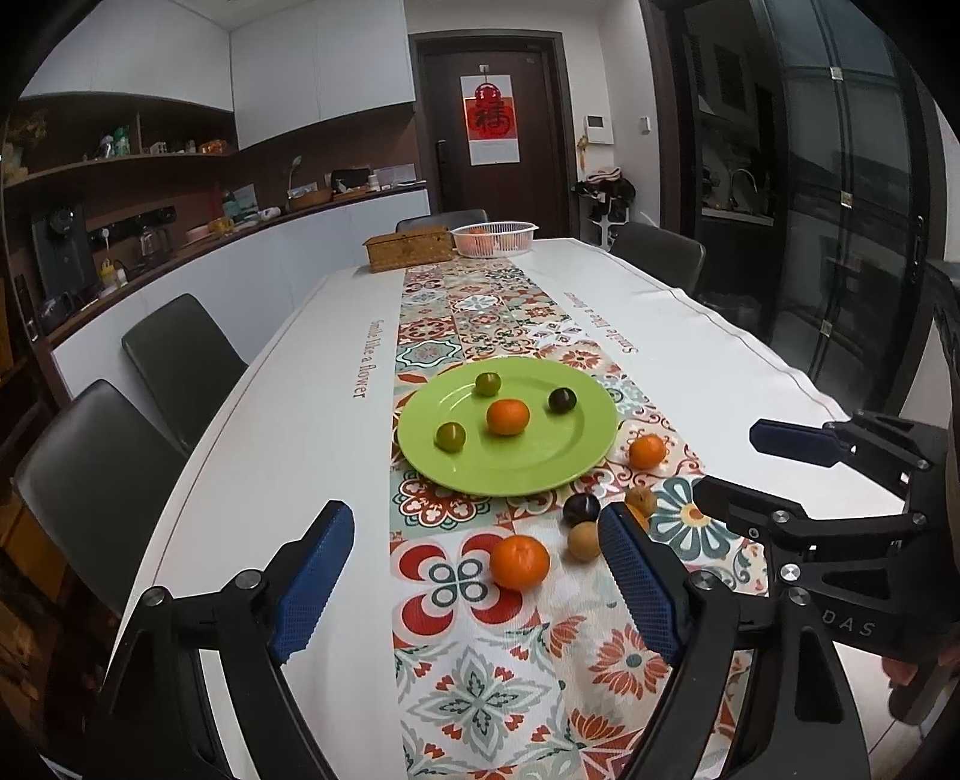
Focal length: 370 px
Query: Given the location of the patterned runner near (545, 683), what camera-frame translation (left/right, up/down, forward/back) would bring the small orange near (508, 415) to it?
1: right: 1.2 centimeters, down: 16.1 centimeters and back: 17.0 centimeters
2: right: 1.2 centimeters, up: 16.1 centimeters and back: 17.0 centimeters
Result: 1
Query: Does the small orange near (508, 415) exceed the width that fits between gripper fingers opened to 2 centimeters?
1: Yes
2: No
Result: 1
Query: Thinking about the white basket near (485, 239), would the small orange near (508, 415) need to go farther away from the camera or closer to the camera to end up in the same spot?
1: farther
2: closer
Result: 1
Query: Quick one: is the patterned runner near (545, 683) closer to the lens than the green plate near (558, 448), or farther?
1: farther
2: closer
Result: 2
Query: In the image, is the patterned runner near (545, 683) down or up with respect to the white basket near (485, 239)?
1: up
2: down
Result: 2
